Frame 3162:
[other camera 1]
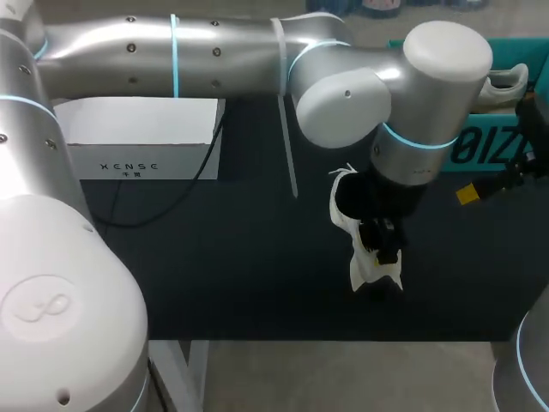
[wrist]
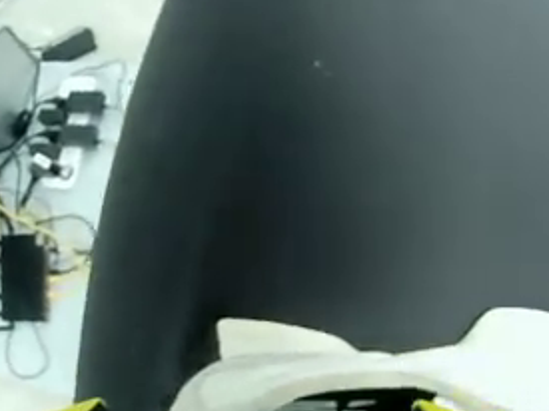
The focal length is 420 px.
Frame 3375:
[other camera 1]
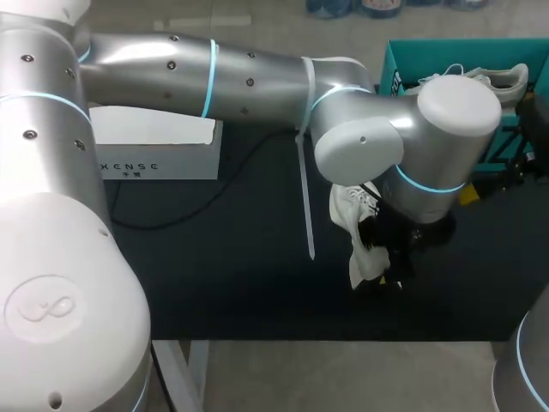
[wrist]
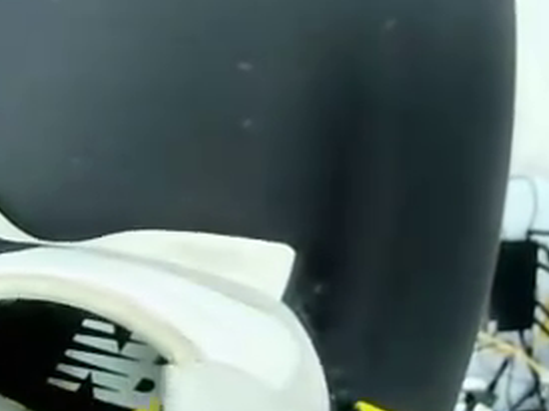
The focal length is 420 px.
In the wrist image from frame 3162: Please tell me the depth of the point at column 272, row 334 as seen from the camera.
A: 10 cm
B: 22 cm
B
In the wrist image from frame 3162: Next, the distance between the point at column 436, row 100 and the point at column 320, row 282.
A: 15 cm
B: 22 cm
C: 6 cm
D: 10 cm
A
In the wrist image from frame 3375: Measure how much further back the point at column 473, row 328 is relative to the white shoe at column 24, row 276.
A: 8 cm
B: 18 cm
A
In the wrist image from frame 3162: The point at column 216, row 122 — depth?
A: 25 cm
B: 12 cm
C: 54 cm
A
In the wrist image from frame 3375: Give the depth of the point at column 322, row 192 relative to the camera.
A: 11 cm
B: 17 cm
B
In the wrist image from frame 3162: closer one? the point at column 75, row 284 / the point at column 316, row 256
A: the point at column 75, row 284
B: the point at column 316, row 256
B
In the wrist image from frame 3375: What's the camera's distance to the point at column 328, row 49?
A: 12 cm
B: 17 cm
B
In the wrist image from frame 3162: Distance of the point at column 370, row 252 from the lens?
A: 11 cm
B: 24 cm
B
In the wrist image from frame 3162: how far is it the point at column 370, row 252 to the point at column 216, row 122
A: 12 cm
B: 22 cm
A
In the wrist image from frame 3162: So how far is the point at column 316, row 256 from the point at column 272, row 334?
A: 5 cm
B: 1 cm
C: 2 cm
A
